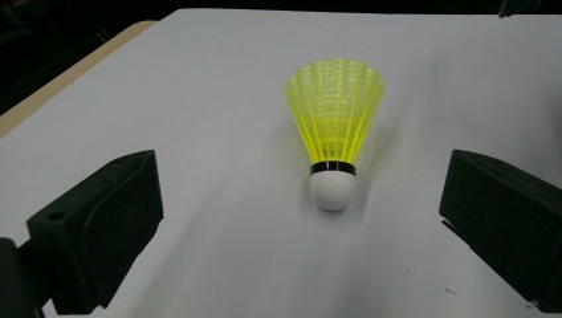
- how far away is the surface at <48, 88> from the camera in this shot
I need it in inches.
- The camera is 14 in from the surface at <48, 88>.
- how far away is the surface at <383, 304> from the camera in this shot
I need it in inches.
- The camera is 5 in from the surface at <383, 304>.
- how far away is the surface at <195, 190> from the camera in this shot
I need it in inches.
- The camera is 8 in from the surface at <195, 190>.
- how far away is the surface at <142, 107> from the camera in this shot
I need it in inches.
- The camera is 10 in from the surface at <142, 107>.
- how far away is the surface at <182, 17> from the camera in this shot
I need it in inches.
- The camera is 15 in from the surface at <182, 17>.
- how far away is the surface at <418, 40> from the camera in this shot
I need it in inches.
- The camera is 11 in from the surface at <418, 40>.
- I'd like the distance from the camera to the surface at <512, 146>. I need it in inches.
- Approximately 7 in.
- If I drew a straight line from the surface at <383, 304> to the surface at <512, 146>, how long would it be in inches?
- Somewhere around 5 in.
